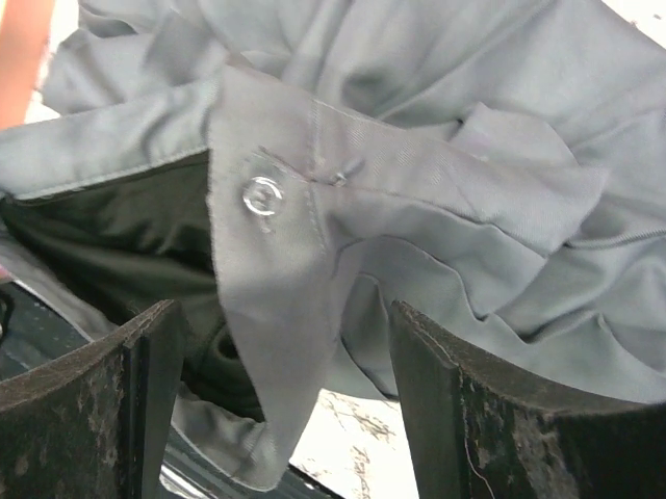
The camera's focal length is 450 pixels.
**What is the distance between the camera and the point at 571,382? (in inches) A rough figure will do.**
10in

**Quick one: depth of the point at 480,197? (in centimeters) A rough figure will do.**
19cm

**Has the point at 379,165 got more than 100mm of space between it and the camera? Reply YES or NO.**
YES

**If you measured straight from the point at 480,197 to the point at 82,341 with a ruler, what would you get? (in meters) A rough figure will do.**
0.35m

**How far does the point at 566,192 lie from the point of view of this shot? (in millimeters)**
204mm

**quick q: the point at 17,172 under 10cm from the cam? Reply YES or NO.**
NO

